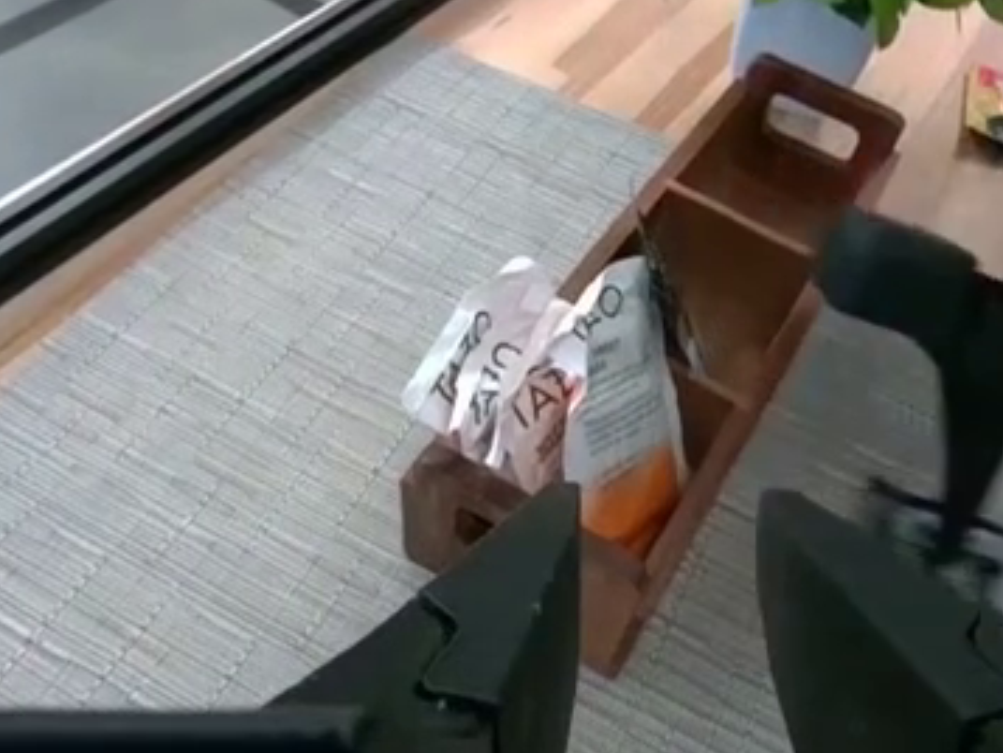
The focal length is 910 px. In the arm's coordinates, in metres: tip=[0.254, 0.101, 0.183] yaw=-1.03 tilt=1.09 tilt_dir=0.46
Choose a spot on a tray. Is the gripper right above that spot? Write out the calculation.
Tray: at (782, 184)
Spot straight below the gripper: below the picture
Offset right in the picture: about 0.093 m
Offset up in the picture: about 0.286 m
Picture right, in the arm's axes = (cos(yaw), sin(yaw)) = (cos(-1.03), sin(-1.03)) = (0.515, -0.857)
Picture up, in the arm's axes = (-sin(yaw), cos(yaw)) = (0.857, 0.515)
Move = offset right * picture right + offset up * picture up = 0.093 * (0.515, -0.857) + 0.286 * (0.857, 0.515) = (0.293, 0.068) m
Target = tip + move = (0.254, 0.101) + (0.293, 0.068) = (0.547, 0.169) m
Distance to move = sqrt(0.293^2 + 0.068^2) = 0.301 m
Lined up (within 0.02 m)? 0.301 >= 0.02, so no
